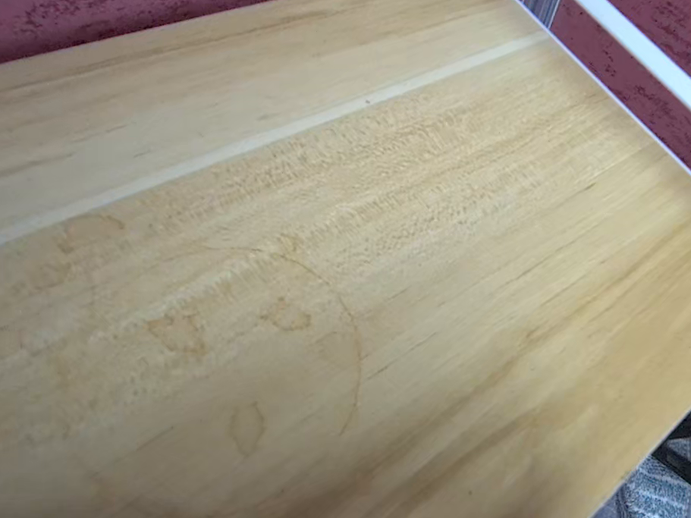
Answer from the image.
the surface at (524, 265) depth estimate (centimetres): 15.3
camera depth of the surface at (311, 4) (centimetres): 21.3
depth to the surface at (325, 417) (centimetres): 12.8
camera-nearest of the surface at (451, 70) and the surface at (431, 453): surface at (431, 453)
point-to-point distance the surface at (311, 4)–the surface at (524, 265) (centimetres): 12.9
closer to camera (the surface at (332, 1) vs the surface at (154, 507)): surface at (154, 507)
